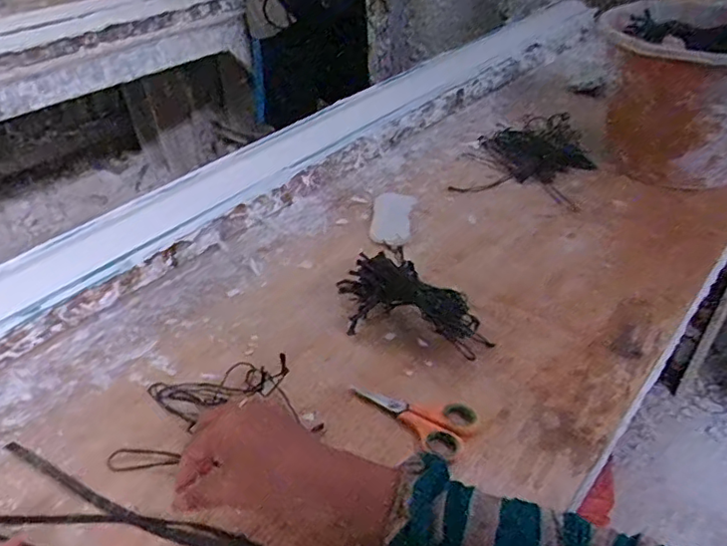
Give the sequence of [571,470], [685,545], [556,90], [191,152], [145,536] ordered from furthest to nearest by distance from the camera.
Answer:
1. [191,152]
2. [685,545]
3. [556,90]
4. [571,470]
5. [145,536]

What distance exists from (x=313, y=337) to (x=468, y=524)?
0.271 meters

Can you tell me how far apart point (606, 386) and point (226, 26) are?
4.767ft

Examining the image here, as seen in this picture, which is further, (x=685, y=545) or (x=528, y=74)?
(x=685, y=545)

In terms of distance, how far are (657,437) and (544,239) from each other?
1.048 meters

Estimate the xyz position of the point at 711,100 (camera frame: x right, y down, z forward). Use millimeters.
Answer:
(487, -242, 840)

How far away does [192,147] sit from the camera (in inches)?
100.29

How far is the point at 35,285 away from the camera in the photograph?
0.616 meters

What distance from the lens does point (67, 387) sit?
567 mm

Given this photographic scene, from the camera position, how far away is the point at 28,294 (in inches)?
24.03

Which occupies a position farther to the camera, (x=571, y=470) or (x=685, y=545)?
(x=685, y=545)

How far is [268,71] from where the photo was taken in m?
1.672

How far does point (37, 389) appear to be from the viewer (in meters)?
0.564

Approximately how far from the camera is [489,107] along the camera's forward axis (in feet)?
3.514

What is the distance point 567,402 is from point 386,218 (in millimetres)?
330

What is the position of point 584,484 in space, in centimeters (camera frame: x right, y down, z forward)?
(17.8, 17.0, 48.3)

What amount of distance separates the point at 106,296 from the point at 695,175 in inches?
30.69

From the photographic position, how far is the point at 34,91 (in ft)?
4.371

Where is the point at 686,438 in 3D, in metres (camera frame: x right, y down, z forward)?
(0.826, 0.424, 1.534)

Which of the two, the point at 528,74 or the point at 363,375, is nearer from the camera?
the point at 363,375

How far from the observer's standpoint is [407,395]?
21.68 inches

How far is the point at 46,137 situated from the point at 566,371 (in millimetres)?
2311

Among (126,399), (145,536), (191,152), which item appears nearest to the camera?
(145,536)
